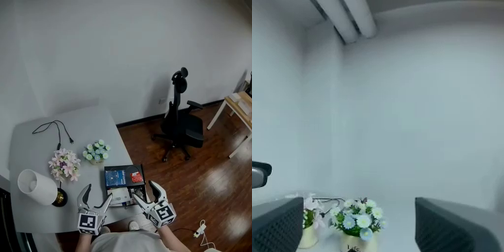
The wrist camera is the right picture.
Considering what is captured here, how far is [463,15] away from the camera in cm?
120.6

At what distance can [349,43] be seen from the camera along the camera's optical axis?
1.512 meters

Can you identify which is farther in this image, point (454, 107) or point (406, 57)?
point (406, 57)

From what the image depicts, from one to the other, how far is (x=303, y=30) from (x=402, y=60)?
4.043 feet

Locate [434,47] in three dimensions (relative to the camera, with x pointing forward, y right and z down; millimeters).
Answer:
(1243, 557, -744)

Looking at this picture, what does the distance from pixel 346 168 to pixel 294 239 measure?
1249mm

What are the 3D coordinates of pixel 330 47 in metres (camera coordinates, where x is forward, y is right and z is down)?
(1.293, -0.465, -0.812)

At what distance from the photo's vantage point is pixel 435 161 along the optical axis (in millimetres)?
1100

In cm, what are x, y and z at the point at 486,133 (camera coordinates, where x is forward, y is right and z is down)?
(102.6, 87.9, 5.8)

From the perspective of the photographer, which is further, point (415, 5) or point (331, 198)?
point (415, 5)

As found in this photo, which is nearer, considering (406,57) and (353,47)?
(406,57)

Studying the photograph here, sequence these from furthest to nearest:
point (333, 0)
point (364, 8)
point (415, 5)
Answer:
point (415, 5) → point (364, 8) → point (333, 0)

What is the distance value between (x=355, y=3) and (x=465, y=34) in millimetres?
1079

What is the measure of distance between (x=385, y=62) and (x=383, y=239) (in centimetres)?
139.0

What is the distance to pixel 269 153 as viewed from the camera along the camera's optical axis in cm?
86.9

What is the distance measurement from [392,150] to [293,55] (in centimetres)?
135.9

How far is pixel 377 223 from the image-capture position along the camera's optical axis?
382 millimetres

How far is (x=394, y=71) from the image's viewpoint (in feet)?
4.309

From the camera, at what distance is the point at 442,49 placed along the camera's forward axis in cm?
122.2

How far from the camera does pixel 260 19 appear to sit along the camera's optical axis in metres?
0.805

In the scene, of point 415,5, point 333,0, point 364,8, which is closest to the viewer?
point 333,0

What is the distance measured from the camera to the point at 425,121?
1.173 m

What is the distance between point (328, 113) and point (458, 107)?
108.9 cm
